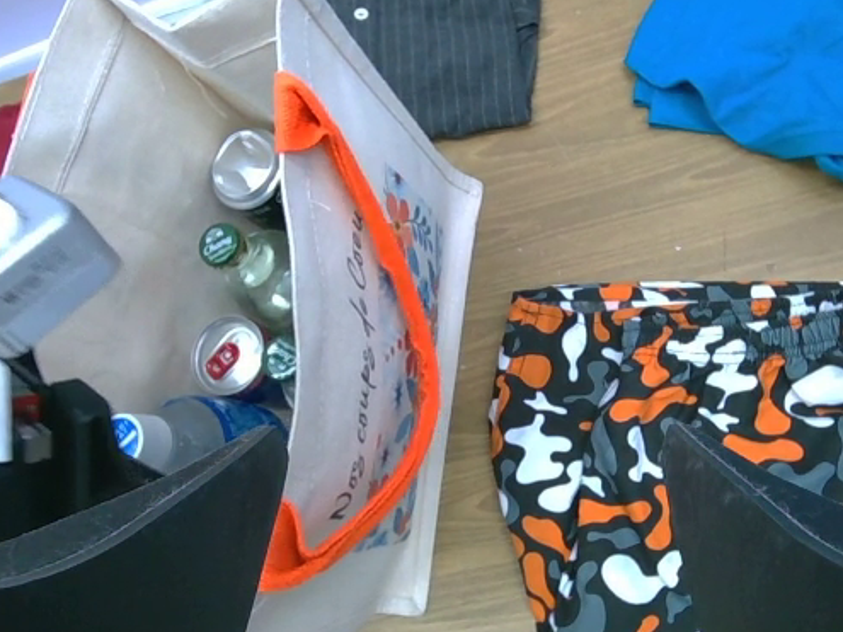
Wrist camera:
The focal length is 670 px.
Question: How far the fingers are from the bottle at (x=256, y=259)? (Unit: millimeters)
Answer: The bottle at (x=256, y=259) is 311 millimeters away.

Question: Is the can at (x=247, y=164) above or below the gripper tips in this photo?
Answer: In the photo, the can at (x=247, y=164) is above the gripper tips.

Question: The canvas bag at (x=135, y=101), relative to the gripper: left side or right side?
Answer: The answer is left.

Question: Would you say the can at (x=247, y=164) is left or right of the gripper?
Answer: Left.

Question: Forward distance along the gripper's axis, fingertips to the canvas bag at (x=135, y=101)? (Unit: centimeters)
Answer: The canvas bag at (x=135, y=101) is 27.2 centimeters ahead.

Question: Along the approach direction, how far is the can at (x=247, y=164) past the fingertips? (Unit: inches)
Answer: Roughly 11.3 inches.

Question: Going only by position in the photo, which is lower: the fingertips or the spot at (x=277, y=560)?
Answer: The spot at (x=277, y=560) is lower in the photo.

